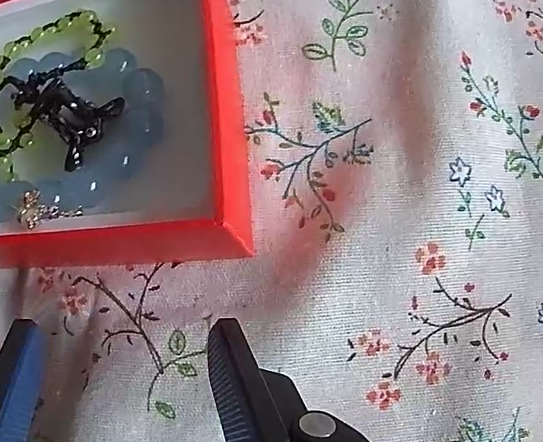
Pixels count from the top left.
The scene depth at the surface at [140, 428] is 6 in.
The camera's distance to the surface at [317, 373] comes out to 6 in.
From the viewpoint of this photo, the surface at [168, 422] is 6 in away.
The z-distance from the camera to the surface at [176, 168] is 5 in.
